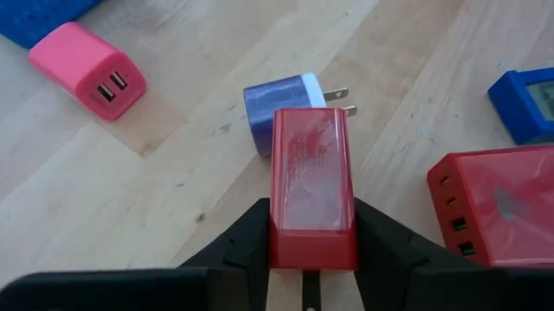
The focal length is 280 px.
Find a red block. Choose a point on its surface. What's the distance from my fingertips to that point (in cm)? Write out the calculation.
Where the fingertips would meet: pixel (305, 207), depth ≈ 11.0 cm
Red block: pixel (312, 187), depth ≈ 8.7 cm
Forward = object depth - fingertip depth = 8.7 - 11.0 = -2.3 cm
Right of the fingertips ≈ 0.0 cm
Down from the fingertips ≈ -1.0 cm
Total distance = √(forward² + right² + down²) = √((-2.3)² + 0.0² + (-1.0)²) = 2.5 cm
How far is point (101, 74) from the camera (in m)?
0.14
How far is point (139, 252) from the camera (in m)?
0.12
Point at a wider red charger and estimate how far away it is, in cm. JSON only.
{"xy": [497, 203], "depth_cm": 9.9}
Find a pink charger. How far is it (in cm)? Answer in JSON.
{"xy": [86, 70], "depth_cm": 13.2}
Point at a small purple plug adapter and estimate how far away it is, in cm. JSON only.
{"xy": [275, 93], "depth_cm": 11.8}
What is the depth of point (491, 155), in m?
0.11
